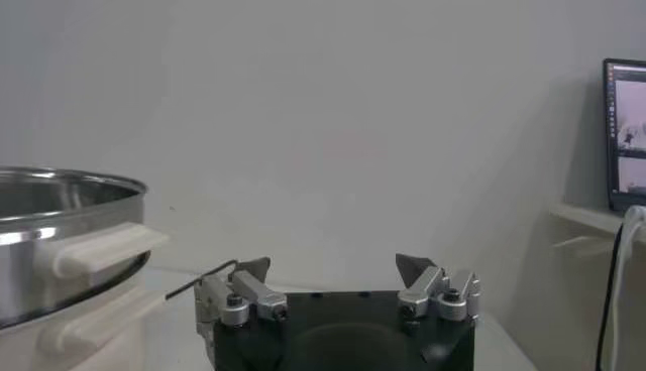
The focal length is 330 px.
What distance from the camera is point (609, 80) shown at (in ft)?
1.78

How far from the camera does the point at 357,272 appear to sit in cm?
65.0

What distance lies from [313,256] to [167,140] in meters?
0.36

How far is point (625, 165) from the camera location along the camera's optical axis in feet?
1.71

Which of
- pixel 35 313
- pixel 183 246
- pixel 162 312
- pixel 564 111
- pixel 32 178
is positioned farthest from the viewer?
pixel 183 246

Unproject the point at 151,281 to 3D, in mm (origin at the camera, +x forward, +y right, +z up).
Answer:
(616, -323, -169)

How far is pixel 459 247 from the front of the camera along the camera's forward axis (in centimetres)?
62.9

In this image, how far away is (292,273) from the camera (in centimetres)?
66.1

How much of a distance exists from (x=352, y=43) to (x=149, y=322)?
56.1 cm

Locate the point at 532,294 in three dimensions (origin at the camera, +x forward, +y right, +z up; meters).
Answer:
(0.635, 0.400, -0.200)

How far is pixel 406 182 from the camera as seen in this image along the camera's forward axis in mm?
617

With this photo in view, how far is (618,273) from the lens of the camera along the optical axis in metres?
0.41

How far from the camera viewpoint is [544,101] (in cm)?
58.1

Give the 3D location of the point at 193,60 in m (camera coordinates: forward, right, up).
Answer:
(0.611, -0.244, 0.241)

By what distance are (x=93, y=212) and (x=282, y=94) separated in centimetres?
40.8

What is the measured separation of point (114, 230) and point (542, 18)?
0.70m

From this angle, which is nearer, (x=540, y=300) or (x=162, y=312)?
(x=162, y=312)

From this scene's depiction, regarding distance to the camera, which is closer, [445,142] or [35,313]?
[35,313]

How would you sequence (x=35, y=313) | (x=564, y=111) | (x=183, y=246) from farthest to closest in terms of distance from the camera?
(x=183, y=246) > (x=564, y=111) > (x=35, y=313)

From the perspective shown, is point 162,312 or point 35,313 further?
point 162,312

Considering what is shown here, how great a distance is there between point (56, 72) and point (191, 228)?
0.39 meters

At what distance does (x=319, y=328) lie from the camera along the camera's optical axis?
0.14m

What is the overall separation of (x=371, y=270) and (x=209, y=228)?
1.082 ft
